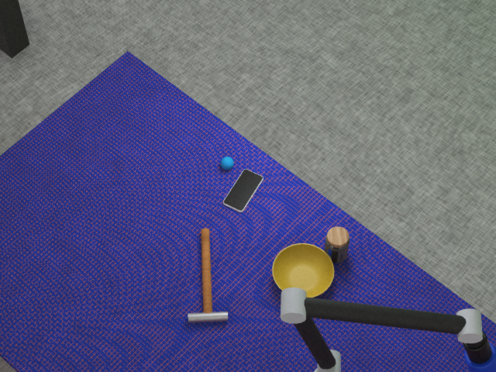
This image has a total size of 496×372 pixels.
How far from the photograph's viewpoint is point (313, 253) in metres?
3.11

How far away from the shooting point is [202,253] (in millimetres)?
3111

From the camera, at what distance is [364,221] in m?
4.16

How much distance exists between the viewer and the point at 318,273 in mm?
3097

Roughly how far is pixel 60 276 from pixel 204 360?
1.602ft

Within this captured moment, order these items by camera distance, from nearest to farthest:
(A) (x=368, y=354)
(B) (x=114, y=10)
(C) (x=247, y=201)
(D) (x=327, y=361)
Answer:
1. (D) (x=327, y=361)
2. (A) (x=368, y=354)
3. (C) (x=247, y=201)
4. (B) (x=114, y=10)

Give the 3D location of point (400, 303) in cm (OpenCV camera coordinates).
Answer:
(43.0, 33.1, 305.4)

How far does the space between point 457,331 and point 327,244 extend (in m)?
0.57

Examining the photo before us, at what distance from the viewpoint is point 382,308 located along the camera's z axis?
2559mm

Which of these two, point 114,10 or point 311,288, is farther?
point 114,10

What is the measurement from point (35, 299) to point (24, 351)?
0.518 feet

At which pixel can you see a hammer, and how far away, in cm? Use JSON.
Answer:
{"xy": [207, 287], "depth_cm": 305.0}

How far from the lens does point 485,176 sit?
4.27 meters

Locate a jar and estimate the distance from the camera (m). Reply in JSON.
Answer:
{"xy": [337, 244], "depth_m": 3.032}

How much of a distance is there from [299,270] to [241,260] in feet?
0.56

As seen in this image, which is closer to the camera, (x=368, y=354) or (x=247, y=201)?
(x=368, y=354)

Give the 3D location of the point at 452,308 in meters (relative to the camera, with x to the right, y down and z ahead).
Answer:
(0.577, 0.346, 3.046)

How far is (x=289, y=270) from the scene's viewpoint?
310.2 centimetres

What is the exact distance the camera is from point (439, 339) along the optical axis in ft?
9.84
